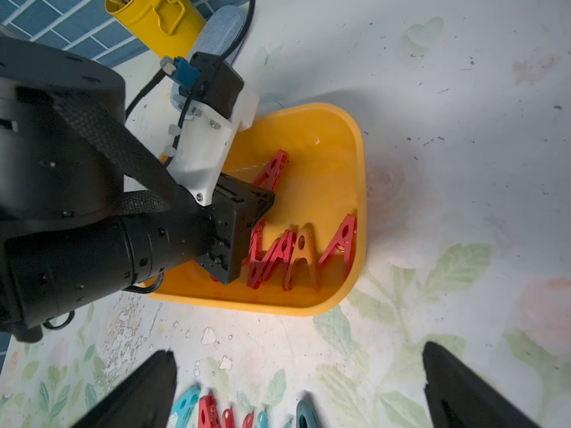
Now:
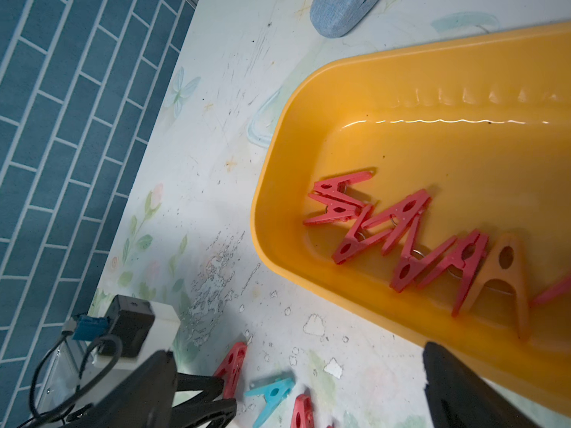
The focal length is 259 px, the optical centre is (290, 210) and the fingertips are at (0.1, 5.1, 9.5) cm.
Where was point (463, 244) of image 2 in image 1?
[281, 241]
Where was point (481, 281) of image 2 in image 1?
[292, 262]
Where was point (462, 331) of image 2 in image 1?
[290, 296]
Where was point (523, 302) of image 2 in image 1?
[312, 267]
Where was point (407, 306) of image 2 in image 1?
[261, 293]
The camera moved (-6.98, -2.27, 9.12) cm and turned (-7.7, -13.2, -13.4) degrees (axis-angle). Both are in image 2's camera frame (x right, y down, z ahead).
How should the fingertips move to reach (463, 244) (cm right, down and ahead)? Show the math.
In image 1: (281, 241)
Lens distortion: small
With the camera's turn undone = (281, 241) rotated by (7.7, 13.2, 13.4) degrees = (338, 211)
Disparity in x = 338 − 463 = -125 px
Pixels from centre = 338 − 290 = 48 px
Depth = (focal length × move right − pixels from centre × move ahead) ÷ disparity = (259 × (-6.98) − 48 × 9.12) ÷ (-125) = (-1807.82 − 437.76) ÷ (-125) = -2245.58 ÷ (-125) = 18.0 cm
Right of the camera ≈ 12.0 cm
Down from the camera ≈ 2.2 cm
Offset = (right, down, depth) − fingertips = (12.0, 2.2, 18.0) − (0.1, 5.1, 9.5) = (11.9, -2.9, 8.5) cm
Would the fingertips close on that exact spot? no
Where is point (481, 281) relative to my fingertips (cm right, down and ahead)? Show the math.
In image 1: (292, 262)
Lens distortion: small
With the camera's turn undone = (292, 262) rotated by (7.7, 13.2, 13.4) degrees = (344, 234)
Disparity in x = 344 − 481 = -137 px
Pixels from centre = 344 − 290 = 54 px
Depth = (focal length × move right − pixels from centre × move ahead) ÷ disparity = (259 × (-6.98) − 54 × 9.12) ÷ (-137) = (-1807.82 − 492.48) ÷ (-137) = -2300.3 ÷ (-137) = 16.8 cm
Right of the camera ≈ 12.4 cm
Down from the camera ≈ 4.3 cm
Offset = (right, down, depth) − fingertips = (12.4, 4.3, 16.8) − (0.1, 5.1, 9.5) = (12.3, -0.8, 7.3) cm
Would the fingertips close on that exact spot? no
